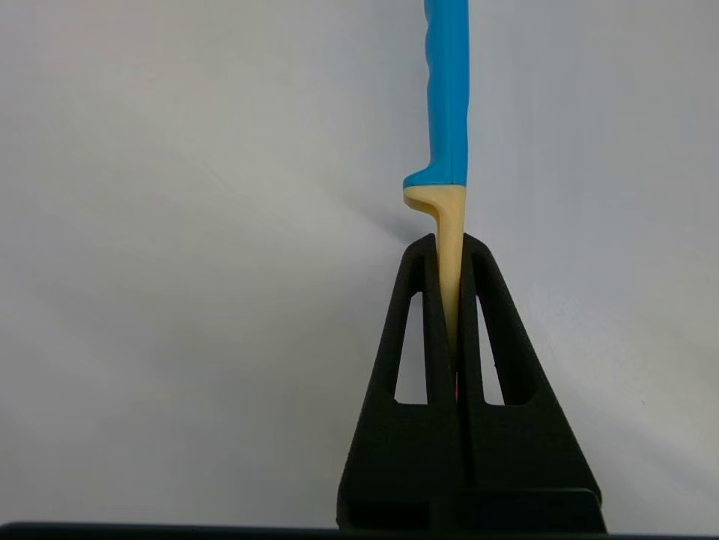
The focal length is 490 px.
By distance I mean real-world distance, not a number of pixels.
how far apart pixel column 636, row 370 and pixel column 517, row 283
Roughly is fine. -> 0.04 metres
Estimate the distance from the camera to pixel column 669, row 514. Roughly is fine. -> 0.13 metres
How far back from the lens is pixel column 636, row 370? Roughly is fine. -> 0.14 metres
